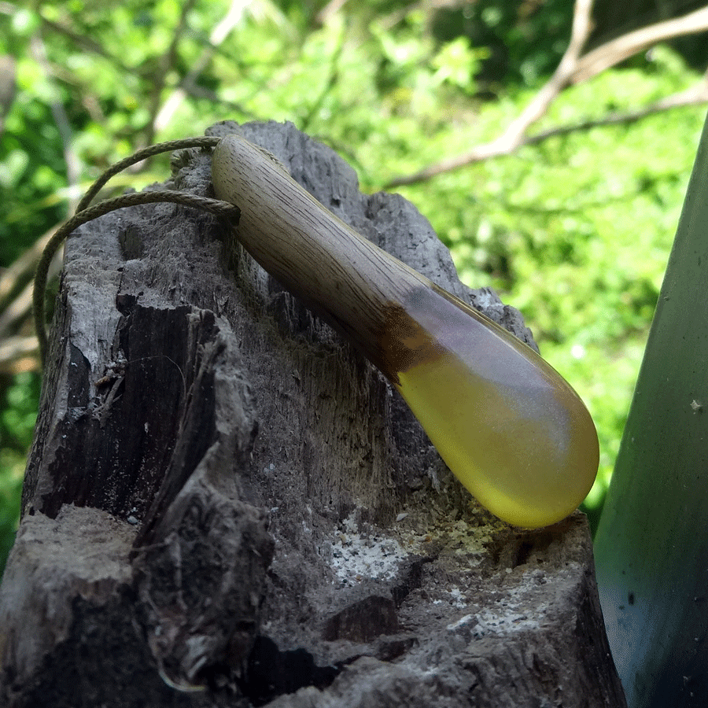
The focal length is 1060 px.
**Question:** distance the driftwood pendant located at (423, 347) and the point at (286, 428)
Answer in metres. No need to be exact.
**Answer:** I'd say 0.02 metres.

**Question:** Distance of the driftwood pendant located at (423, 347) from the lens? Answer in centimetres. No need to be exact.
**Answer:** About 11 centimetres.

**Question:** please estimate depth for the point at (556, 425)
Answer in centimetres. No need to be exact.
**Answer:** About 11 centimetres.

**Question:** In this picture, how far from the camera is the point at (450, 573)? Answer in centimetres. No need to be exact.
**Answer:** Depth: 11 centimetres.

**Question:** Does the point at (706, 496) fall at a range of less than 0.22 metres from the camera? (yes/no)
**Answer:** yes

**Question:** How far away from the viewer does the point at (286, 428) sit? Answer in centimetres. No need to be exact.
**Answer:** I'd say 11 centimetres.

